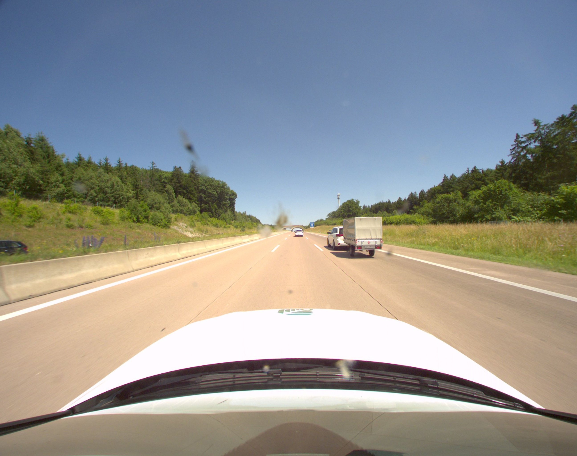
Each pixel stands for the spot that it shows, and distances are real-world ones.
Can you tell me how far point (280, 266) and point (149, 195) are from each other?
288 ft

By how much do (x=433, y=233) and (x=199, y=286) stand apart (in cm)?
2163

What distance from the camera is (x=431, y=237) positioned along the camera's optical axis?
65.4 ft

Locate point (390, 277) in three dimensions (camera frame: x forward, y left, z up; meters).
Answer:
(6.54, -2.97, -1.51)

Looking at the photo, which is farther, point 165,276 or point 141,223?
point 141,223

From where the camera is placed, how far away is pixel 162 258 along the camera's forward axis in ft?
33.6

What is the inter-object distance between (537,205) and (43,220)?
2826 inches

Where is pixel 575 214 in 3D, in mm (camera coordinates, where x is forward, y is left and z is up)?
(19346, -25334, 1120)

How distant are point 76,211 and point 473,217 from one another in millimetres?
76082

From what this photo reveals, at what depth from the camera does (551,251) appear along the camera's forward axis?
9742 mm

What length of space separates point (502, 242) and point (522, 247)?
4.32 ft

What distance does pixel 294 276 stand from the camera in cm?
685

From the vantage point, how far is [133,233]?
138 feet

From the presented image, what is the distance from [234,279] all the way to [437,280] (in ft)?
19.3

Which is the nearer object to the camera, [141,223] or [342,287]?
[342,287]

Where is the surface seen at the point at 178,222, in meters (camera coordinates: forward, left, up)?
(71.81, 38.04, 1.34)

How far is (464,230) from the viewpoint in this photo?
648 inches

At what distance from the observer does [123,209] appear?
171 ft

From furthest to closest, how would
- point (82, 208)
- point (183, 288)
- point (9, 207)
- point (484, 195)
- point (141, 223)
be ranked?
point (141, 223) → point (82, 208) → point (484, 195) → point (9, 207) → point (183, 288)

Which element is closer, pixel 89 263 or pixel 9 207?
pixel 89 263

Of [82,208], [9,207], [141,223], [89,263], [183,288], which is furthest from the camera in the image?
[141,223]

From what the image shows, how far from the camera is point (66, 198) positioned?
46.3 metres

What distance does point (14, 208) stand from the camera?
28.2m
